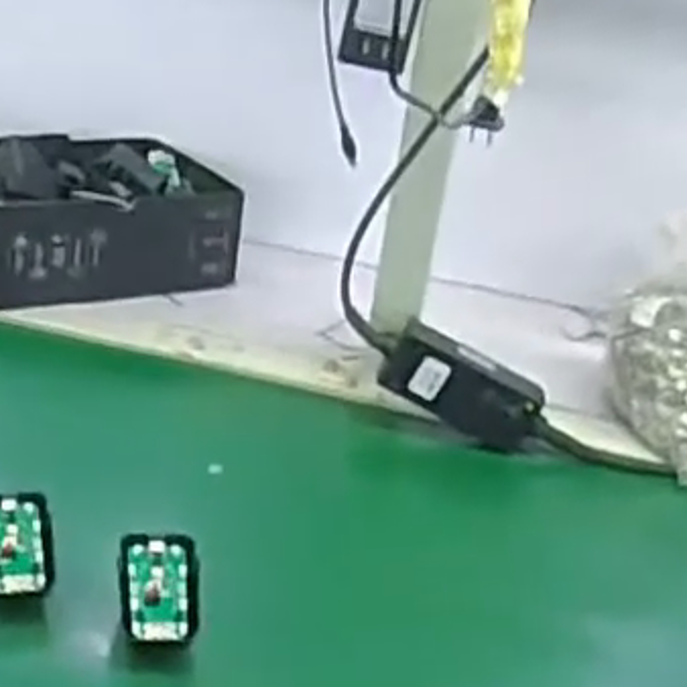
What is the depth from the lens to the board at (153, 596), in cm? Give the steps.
Edge pixels: (158, 534), (158, 644)
True size across the view ≈ 6.0 cm
Size in pixels = 644 − 534 = 110 px
Focal length ≈ 1190 px
Distance = focal length × true size / size in pixels = 1190 × 6.0 / 110 = 64.9 cm
